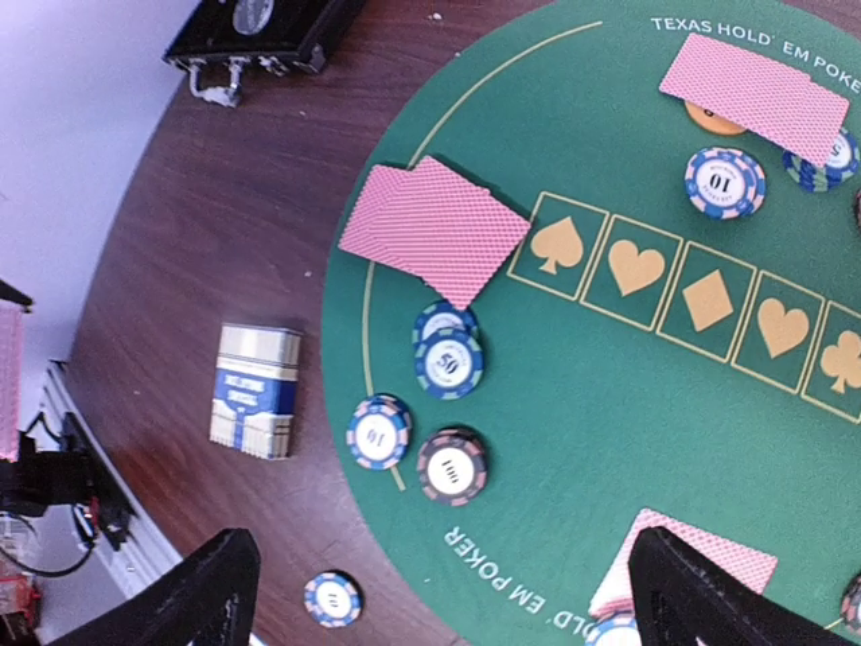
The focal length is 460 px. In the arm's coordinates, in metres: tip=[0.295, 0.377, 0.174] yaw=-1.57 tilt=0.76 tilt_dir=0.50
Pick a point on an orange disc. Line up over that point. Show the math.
Orange disc: pixel (704, 117)
Where the gripper would land: (564, 479)
Gap right in the image ≈ 0.109 m
Gap up in the image ≈ 0.198 m
Image right, in the arm's axes = (cos(yaw), sin(yaw)) = (cos(-1.57), sin(-1.57)) = (0.001, -1.000)
Image up, in the arm's axes = (-sin(yaw), cos(yaw)) = (1.000, 0.001)
Move = gap right × image right + gap up × image up = 0.109 × (0.001, -1.000) + 0.198 × (1.000, 0.001) = (0.198, -0.109) m
New position = tip + move = (0.295, 0.377) + (0.198, -0.109) = (0.493, 0.268) m
Distance to move = √(0.198² + (-0.109)²) = 0.226 m
Already lined up (within 0.02 m)? 0.226 ≥ 0.02, so no
